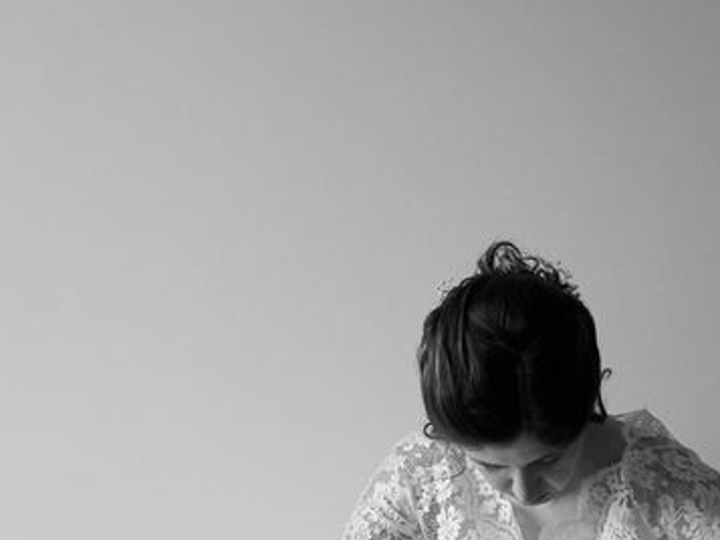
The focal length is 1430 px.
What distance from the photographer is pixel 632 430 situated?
1913mm

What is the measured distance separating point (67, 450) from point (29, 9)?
70 cm

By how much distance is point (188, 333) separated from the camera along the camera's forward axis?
2.33 meters

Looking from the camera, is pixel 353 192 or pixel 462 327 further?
pixel 353 192

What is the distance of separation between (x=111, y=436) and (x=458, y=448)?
0.73 m

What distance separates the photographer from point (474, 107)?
7.65ft

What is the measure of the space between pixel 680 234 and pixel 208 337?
31.3 inches

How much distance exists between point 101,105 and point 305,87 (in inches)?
12.8

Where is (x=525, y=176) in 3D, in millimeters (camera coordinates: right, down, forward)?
(271, -153, 2338)

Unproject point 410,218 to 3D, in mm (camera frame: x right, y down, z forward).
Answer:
(82, -84, 2336)

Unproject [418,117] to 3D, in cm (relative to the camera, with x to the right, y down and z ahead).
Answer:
(10, -25, 233)

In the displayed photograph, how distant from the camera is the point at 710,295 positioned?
2.36 metres

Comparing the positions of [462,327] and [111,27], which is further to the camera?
[111,27]

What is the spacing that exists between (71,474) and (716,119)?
1.21 m

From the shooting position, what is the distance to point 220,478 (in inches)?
92.4

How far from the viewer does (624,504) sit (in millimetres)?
1840

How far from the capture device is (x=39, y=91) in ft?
7.57

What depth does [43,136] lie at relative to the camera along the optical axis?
2310 mm

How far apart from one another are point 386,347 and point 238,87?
1.58 ft

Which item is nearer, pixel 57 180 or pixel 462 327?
pixel 462 327

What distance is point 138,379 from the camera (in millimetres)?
2331
